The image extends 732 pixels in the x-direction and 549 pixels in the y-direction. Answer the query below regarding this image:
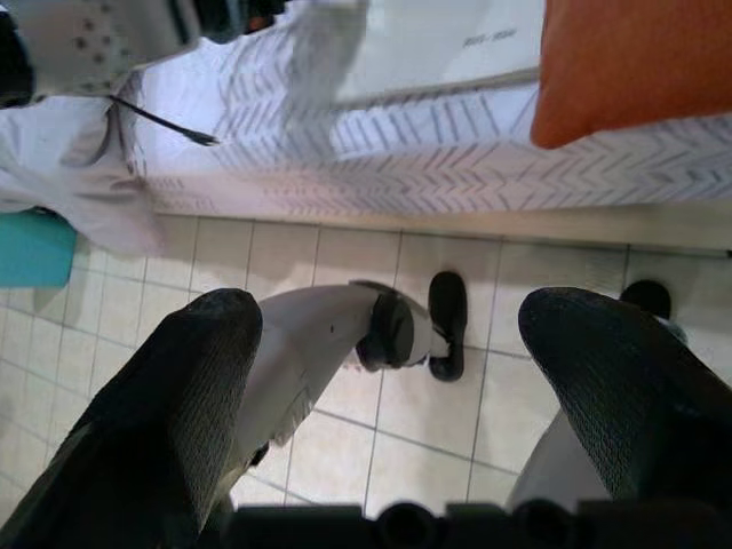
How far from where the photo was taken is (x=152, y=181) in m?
0.620

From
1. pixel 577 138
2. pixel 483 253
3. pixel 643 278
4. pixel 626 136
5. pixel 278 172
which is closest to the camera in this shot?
pixel 577 138

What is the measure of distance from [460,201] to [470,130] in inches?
5.00

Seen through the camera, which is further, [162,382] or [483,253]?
[483,253]

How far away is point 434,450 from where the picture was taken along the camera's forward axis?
0.790 metres

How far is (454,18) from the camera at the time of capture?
33.3 cm

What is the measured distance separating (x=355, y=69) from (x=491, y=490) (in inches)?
26.06

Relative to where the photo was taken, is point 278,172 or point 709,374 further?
point 278,172

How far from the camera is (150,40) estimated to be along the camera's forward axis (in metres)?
0.245

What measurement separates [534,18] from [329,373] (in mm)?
294

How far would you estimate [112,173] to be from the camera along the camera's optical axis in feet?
1.926

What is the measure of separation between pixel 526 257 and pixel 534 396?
21.4 centimetres

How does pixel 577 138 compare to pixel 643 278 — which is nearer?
pixel 577 138

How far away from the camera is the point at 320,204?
0.572 m

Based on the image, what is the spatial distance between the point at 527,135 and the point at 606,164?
6.1cm

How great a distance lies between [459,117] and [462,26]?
0.062 metres

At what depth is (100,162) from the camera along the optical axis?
22.24 inches

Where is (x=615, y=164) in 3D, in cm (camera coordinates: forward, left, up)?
(32.3, -17.4, 7.5)

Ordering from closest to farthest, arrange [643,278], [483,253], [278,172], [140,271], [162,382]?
[162,382], [278,172], [643,278], [483,253], [140,271]

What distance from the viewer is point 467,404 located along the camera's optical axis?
76.3 cm

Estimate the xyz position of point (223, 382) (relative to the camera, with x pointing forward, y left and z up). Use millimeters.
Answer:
(81, 25, -20)

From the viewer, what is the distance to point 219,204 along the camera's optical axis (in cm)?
70.4

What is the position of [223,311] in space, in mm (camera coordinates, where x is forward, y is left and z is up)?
(86, 27, -8)
